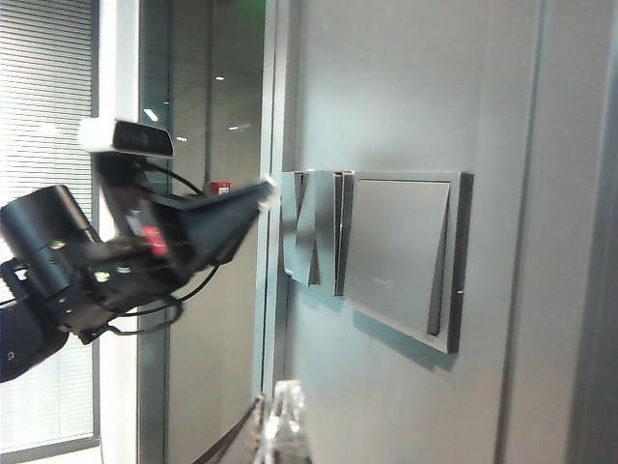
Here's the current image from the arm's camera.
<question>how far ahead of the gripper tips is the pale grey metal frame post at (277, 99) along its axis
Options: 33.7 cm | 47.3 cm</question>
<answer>33.7 cm</answer>
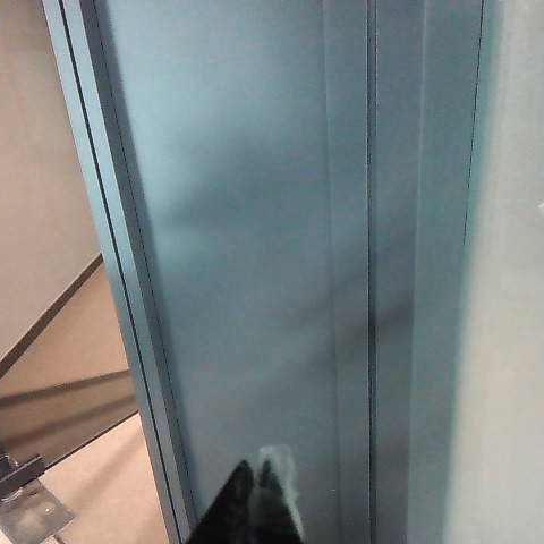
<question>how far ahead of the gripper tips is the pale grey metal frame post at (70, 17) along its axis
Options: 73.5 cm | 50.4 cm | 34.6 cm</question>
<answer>34.6 cm</answer>
